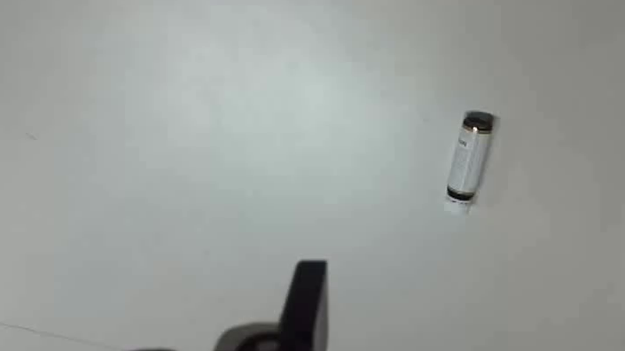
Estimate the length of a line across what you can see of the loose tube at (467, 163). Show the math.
Physical size ~ 7.9 cm
Endpoints: (458, 203), (481, 111)
Apparent size = sqrt((481 - 458)**2 + (203 - 111)**2) = 95 px
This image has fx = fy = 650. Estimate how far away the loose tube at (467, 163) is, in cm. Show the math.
Depth = focal length * physical size / apparent size = 650 * 7.9 / 95 = 54.1 cm
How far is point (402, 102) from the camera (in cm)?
52.5
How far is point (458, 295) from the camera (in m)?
0.595
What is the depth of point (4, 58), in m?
0.533
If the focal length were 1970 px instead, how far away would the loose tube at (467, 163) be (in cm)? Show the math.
Depth = focal length * physical size / apparent size = 1970 * 7.9 / 95 = 163.8 cm
